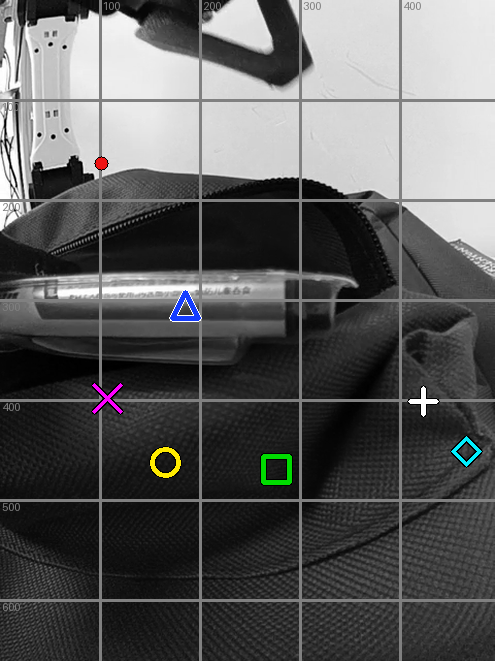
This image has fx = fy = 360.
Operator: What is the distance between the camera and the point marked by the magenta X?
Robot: About 6.3cm
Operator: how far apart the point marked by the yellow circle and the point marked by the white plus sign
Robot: About 5.2cm
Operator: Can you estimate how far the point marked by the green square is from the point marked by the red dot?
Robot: About 66.4cm
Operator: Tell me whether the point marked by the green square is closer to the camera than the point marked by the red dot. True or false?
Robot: True
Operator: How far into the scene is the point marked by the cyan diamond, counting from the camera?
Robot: About 6.2cm
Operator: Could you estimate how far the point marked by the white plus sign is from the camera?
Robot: About 6.5cm
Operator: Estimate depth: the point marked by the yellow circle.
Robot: About 6.2cm
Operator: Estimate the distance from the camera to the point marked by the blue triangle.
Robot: About 5.5cm
